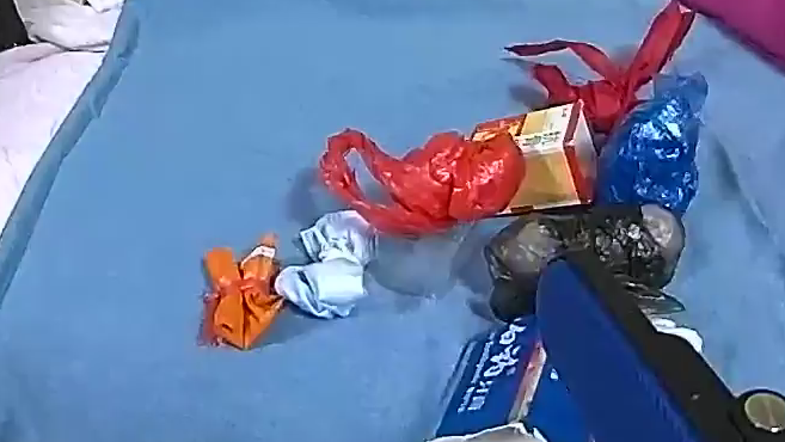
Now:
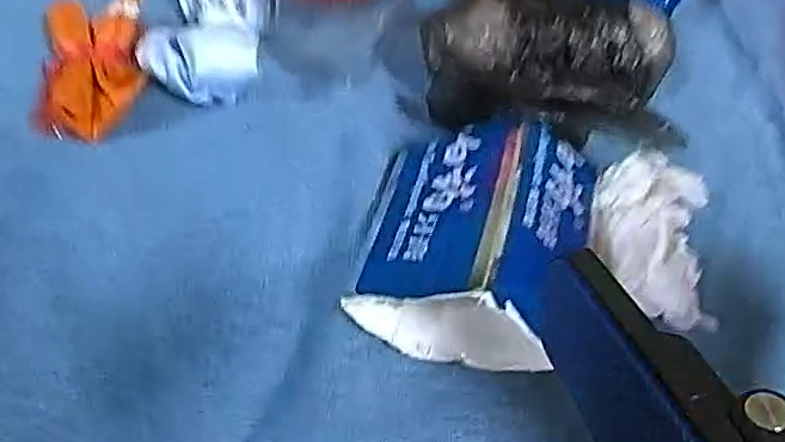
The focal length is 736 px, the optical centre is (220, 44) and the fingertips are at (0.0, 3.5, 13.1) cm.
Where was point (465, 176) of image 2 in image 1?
[512, 351]
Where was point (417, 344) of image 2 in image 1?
out of view
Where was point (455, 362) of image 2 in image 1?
out of view
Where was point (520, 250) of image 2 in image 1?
[549, 394]
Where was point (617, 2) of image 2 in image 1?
[632, 210]
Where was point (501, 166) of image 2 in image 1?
[537, 341]
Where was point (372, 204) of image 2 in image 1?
[449, 379]
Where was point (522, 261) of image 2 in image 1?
[551, 402]
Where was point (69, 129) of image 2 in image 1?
[228, 341]
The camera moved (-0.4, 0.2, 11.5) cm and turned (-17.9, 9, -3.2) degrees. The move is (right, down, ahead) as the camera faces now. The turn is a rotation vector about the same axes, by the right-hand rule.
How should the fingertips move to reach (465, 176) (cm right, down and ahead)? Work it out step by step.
Match in image 1: (512, 351)
Lens distortion: too large to triangulate
Depth by eye ≈ 24.4 cm
Right of the camera ≈ 8.5 cm
Down from the camera ≈ 4.6 cm
From the fingertips = (right, down, depth) - fingertips = (8.5, 4.6, 24.4) - (0.0, 3.5, 13.1) = (8.5, 1.1, 11.3) cm
Between the fingers? no
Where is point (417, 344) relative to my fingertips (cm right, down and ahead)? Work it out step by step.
Match in image 1: out of view, so can't triangulate
Depth by eye ≈ 22.7 cm
Right of the camera ≈ 6.6 cm
Down from the camera ≈ 10.1 cm
From the fingertips = (right, down, depth) - fingertips = (6.6, 10.1, 22.7) - (0.0, 3.5, 13.1) = (6.6, 6.6, 9.6) cm
Between the fingers? no
